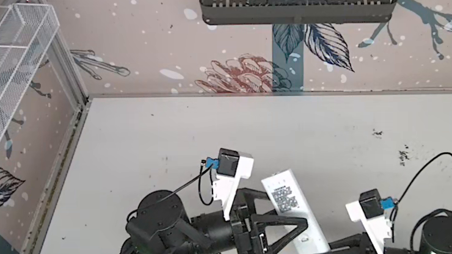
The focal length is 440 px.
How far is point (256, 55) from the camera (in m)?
1.22
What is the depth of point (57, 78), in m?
1.21
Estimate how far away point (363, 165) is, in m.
1.10
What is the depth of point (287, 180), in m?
0.65
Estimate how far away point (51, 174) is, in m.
1.15
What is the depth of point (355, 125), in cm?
118.5
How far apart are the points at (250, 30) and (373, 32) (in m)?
0.32
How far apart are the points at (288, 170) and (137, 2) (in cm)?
67.9
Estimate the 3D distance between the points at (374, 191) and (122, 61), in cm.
85.3
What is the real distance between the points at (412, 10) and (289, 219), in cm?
73.5
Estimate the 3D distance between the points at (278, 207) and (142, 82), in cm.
75.8
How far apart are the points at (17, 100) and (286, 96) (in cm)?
70.2
